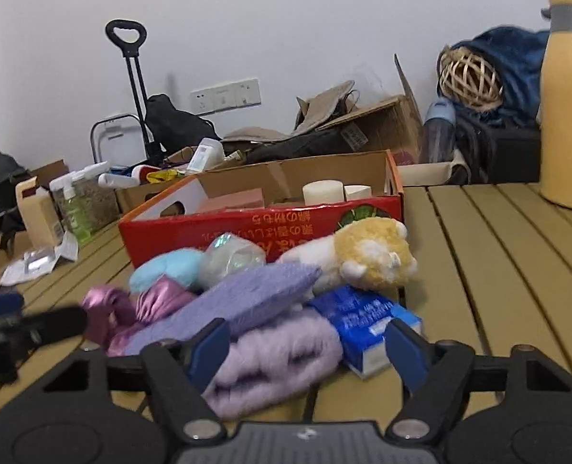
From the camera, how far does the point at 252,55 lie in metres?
1.060

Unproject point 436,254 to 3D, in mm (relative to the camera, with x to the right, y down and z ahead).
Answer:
(153, 23, 341)

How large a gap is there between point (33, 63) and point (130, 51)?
83.0cm

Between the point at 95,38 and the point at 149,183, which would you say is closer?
the point at 149,183

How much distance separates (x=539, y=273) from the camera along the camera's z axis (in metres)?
0.269

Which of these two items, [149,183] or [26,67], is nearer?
[149,183]

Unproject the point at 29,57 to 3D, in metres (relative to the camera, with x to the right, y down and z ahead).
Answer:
(-1.223, -0.827, 1.198)

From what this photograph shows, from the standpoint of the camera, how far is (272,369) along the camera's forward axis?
0.195 meters

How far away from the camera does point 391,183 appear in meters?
0.436

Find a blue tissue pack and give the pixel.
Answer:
(365,327)

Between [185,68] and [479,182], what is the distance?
1.024m

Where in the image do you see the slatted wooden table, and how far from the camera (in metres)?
[523, 279], 0.269 metres

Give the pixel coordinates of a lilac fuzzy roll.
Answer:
(279, 365)

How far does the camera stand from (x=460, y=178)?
55.2cm

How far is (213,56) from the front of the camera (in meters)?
1.086

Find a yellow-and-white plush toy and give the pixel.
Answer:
(370, 255)

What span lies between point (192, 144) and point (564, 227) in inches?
35.83

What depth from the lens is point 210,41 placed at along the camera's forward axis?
3.504 ft

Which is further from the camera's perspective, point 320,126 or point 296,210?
point 320,126

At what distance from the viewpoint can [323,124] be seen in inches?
27.31

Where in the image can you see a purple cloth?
[250,303]

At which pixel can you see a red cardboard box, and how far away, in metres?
(269, 226), 0.349 metres

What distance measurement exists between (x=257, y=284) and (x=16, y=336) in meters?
0.145
